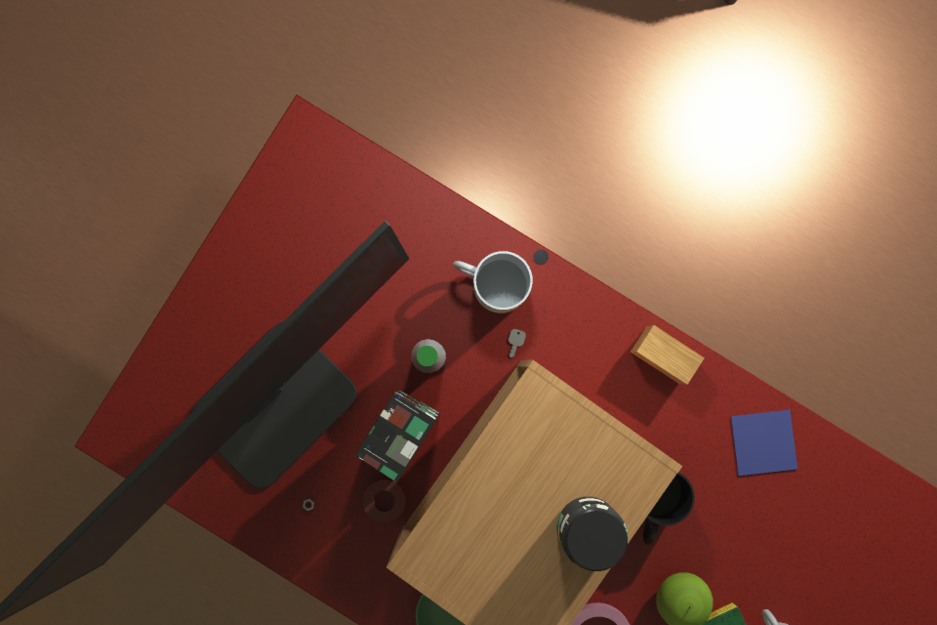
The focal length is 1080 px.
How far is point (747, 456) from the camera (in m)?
1.647
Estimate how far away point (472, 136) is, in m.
2.302
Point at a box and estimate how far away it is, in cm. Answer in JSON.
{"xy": [397, 435], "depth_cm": 147.9}
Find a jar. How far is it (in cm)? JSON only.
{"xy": [591, 533], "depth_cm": 123.2}
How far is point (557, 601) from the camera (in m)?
1.326
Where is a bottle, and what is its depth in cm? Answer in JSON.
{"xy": [428, 355], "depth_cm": 154.5}
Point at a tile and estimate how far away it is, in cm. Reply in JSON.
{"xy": [763, 442], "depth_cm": 164.8}
